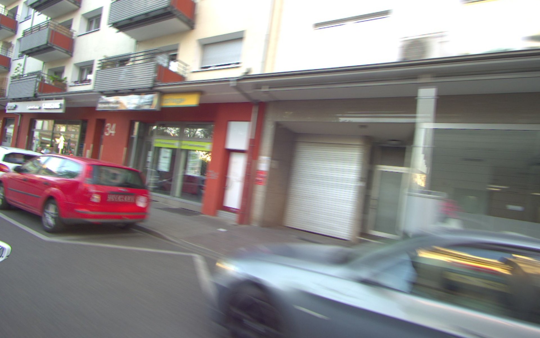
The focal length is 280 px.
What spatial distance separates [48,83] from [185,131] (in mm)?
11278

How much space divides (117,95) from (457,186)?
13.7 metres

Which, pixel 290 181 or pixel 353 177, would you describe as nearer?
pixel 353 177

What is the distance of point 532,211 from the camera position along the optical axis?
18370 millimetres

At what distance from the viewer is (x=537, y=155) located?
24.9ft

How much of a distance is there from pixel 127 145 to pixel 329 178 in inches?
359

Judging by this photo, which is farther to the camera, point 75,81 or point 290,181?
point 75,81

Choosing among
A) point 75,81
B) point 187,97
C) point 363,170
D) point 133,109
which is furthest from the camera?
point 75,81

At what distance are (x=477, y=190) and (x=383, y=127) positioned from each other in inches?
219

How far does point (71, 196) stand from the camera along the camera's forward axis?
5.16 metres

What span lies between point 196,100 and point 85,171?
14.5 feet

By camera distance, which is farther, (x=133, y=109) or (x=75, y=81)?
(x=75, y=81)

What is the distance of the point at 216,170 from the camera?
31.3 feet

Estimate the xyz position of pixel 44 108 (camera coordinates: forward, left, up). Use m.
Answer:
(14.18, 11.58, 3.35)

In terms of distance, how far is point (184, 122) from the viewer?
10.8 m

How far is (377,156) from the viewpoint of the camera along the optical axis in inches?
377

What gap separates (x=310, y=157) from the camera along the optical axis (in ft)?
31.8

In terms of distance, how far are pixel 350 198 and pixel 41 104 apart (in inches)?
640

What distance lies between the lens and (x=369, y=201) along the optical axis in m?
9.54

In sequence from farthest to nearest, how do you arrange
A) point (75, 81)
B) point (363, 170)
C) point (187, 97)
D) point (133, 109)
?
point (75, 81)
point (133, 109)
point (187, 97)
point (363, 170)

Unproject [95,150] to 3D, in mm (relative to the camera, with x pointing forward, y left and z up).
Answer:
(14090, 8942, 1258)

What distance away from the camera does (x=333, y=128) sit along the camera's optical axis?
828cm

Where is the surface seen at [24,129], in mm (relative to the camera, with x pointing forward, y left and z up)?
(18480, 16403, 2991)
